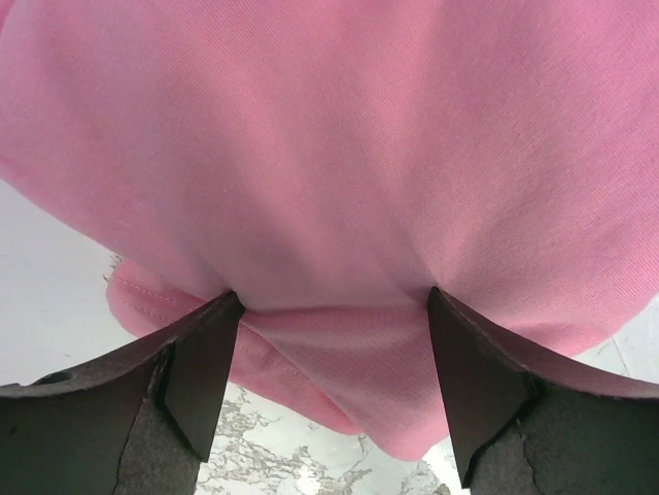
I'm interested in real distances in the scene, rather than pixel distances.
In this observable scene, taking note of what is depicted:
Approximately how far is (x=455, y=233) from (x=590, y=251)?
0.047 m

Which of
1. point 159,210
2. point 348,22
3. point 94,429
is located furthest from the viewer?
point 159,210

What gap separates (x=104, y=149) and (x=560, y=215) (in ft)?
0.493

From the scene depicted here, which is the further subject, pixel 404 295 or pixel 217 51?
pixel 404 295

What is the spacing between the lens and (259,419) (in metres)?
0.177

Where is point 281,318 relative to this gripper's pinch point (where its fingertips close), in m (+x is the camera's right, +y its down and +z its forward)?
(-0.019, 0.007, 0.002)

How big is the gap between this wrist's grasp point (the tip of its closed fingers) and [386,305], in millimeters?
21

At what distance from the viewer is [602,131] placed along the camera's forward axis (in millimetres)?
124

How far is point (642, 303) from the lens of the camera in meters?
0.146

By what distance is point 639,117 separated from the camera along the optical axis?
122 mm

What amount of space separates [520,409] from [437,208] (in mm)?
73

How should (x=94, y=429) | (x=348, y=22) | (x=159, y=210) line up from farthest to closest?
(x=159, y=210)
(x=348, y=22)
(x=94, y=429)

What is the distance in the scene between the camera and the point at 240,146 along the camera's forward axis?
0.416 ft

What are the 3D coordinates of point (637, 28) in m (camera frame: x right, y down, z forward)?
(0.086, -0.062, 0.114)

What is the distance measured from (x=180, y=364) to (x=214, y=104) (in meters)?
0.076

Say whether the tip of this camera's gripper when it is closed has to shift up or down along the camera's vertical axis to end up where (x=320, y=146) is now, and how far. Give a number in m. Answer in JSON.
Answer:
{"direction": "up", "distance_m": 0.051}

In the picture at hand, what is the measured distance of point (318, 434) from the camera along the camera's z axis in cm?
18.3

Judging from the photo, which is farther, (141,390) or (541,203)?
(541,203)

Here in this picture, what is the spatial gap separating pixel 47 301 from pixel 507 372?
0.523ft

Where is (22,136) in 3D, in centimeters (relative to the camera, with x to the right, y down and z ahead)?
(-9.7, -3.5, 12.4)

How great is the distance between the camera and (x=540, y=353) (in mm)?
89

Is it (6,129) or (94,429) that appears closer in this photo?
(94,429)

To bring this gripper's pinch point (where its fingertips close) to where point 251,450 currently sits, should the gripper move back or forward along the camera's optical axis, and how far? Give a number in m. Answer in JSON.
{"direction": "forward", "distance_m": 0.034}

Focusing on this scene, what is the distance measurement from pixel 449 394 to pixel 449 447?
86mm

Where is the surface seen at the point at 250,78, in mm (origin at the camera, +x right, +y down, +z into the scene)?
(-25, -50, 119)

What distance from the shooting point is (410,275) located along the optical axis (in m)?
0.144

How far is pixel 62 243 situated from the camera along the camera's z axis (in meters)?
0.143
